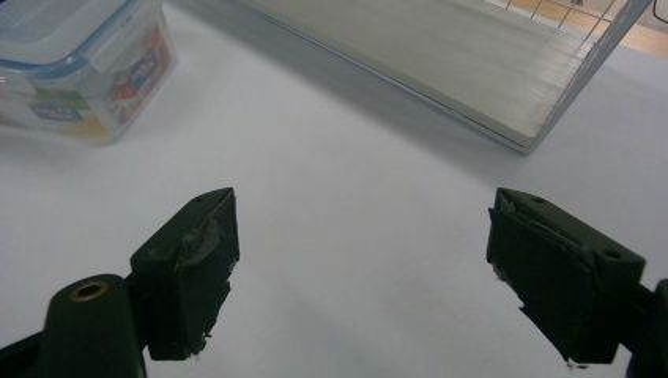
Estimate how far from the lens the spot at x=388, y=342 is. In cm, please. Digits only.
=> 17.6
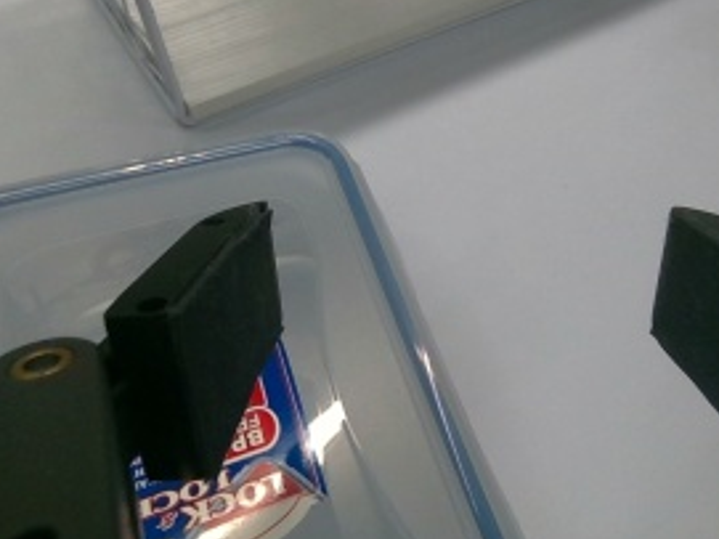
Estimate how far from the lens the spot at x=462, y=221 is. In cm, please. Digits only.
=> 25.9
